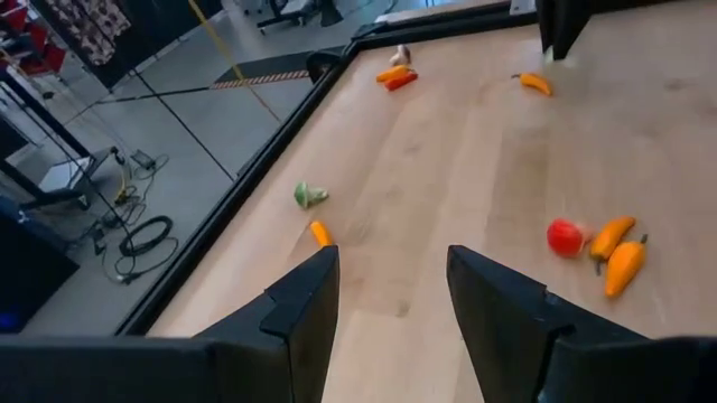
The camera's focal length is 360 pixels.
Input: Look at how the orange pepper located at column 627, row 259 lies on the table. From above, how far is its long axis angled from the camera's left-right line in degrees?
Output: Around 39°.
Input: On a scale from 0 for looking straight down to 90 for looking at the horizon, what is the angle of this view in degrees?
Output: Around 49°.
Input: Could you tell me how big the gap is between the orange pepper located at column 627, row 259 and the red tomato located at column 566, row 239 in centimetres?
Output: Around 1.8 cm.
